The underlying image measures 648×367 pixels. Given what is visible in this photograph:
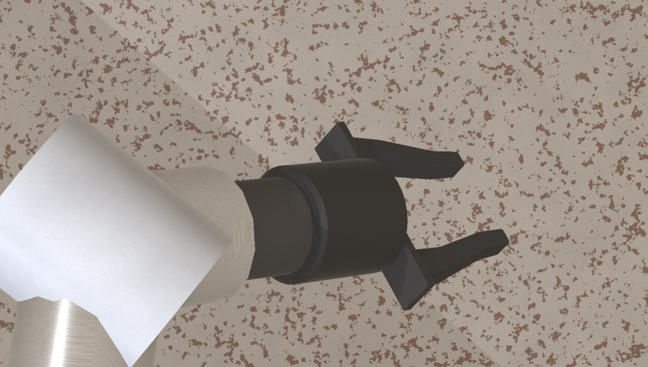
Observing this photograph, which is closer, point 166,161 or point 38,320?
point 38,320

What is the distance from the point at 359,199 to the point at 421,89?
40.20 inches

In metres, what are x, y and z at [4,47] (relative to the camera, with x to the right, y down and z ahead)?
(-0.311, -0.132, 2.117)

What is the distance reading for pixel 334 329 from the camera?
2131 mm

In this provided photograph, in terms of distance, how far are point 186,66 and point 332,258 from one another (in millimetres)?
1040

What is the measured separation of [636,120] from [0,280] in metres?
1.210

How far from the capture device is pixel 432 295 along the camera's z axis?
83.86 inches

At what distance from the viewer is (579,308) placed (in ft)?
6.993

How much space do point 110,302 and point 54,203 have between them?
0.169 ft

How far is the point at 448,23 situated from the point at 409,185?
0.534 ft

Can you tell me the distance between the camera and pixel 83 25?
2.116 m

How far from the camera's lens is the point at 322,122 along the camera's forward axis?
2122 millimetres

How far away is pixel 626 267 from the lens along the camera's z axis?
2.130 metres

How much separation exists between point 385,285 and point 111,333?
114.7 centimetres

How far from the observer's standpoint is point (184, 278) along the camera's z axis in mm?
991

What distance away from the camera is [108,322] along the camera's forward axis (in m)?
0.992

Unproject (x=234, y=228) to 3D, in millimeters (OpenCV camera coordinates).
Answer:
(-43, 22, 1044)

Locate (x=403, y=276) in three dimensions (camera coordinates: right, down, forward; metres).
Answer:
(0.042, 0.049, 1.137)

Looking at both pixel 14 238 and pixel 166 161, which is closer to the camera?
pixel 14 238

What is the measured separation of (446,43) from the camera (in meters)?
2.119
